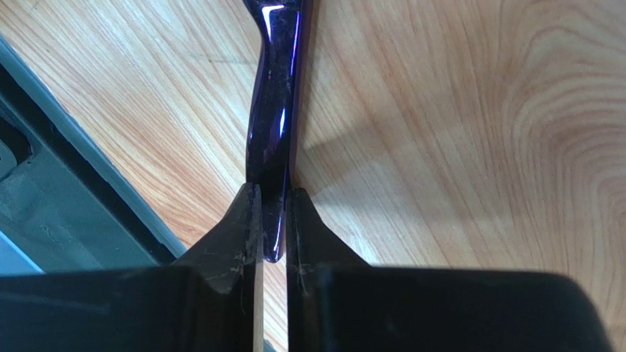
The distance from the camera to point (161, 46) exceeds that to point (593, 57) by four centimetres.
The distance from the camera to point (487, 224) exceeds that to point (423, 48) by three centimetres.
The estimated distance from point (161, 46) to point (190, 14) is two centimetres.
